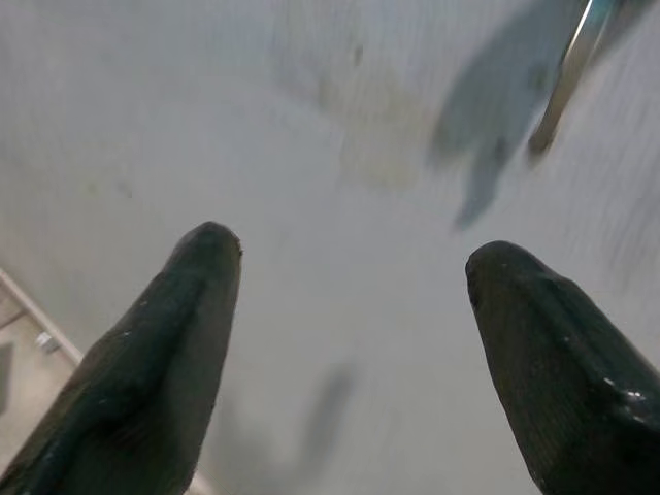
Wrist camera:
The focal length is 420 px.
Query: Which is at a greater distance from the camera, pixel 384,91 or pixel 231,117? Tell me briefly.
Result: I think pixel 231,117.
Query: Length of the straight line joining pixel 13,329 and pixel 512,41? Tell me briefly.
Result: Approximately 1384 millimetres.
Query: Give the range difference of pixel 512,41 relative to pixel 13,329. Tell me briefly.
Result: -998 millimetres.
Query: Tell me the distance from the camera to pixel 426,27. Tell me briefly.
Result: About 145 millimetres.
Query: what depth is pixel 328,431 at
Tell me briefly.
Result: 310 millimetres or so.
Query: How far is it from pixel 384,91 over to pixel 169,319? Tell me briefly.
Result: Roughly 133 millimetres in a straight line.
